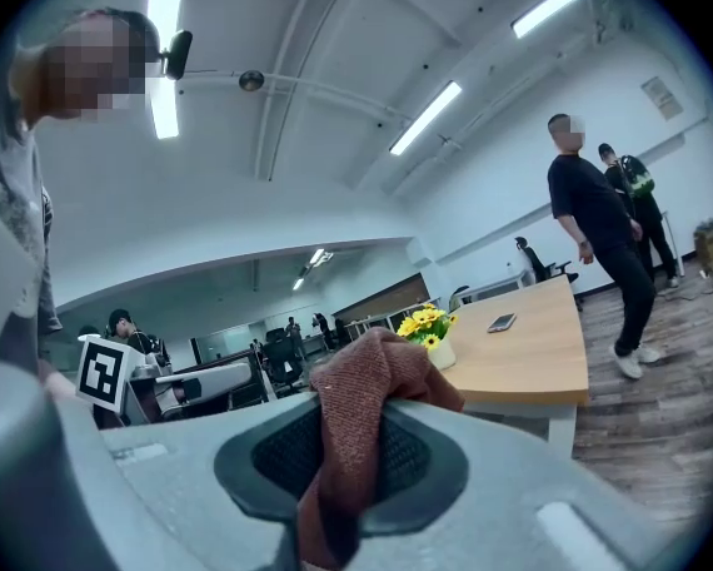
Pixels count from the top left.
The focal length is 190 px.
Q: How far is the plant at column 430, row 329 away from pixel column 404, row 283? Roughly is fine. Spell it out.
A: Four hundred sixteen centimetres
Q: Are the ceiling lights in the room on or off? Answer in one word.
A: On
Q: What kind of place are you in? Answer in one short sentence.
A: You are in an indoor office-like room with desks and chairs.
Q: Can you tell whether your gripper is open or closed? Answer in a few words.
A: No, it's not clear.
